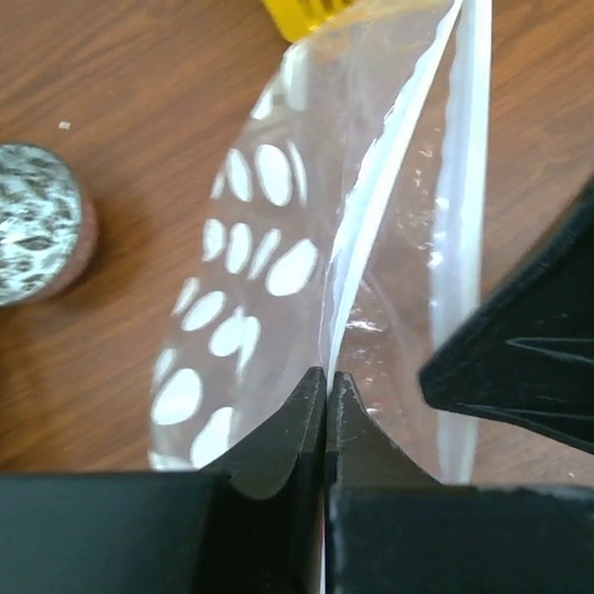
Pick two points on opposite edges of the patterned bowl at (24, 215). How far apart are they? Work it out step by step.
True size: about 11.1 cm
Opposite edges: (25, 144), (25, 301)
Size in the image = 301 - 144 = 157 px
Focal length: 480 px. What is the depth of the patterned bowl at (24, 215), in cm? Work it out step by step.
Distance = focal length * true size / size in the image = 480 * 11.1 / 157 = 33.9 cm
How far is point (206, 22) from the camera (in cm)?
39.3
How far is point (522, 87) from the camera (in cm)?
35.1
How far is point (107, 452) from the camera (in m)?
0.35
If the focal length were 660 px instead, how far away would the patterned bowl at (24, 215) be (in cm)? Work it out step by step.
Distance = focal length * true size / size in the image = 660 * 11.1 / 157 = 46.7 cm
